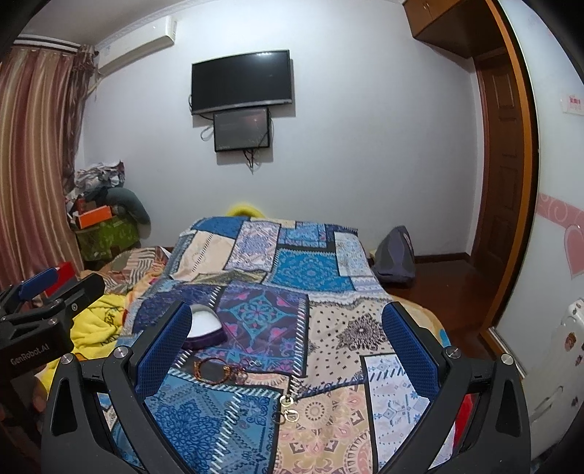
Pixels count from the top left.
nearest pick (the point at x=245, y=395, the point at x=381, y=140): The point at x=245, y=395.
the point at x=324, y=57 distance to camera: 1.23 m.
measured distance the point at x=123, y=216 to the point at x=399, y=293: 2.21 m.
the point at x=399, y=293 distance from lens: 1.42 m.
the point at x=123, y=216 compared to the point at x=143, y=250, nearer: The point at x=143, y=250.
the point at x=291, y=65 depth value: 1.27 m.
